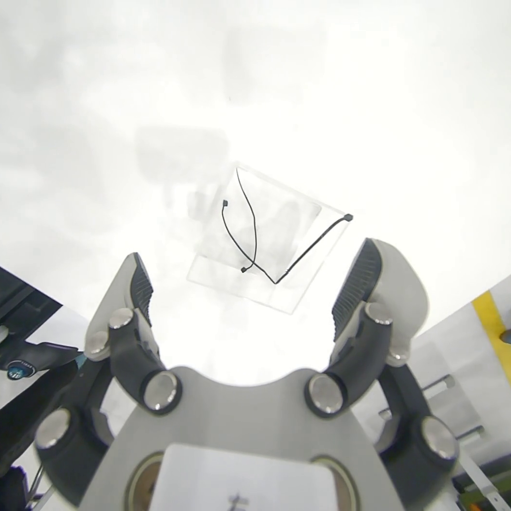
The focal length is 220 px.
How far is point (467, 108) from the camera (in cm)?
17.9
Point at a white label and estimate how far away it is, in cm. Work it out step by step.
Location: (197, 478)
Edge pixels: (158, 477), (333, 477)
Size in the image = 333 - 158 = 175 px
Physical size ≈ 3.7 cm
Depth = focal length × physical size / size in the image = 220 × 3.7 / 175 = 4.7 cm
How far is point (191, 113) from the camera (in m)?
0.162
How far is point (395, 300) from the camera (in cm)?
7.7
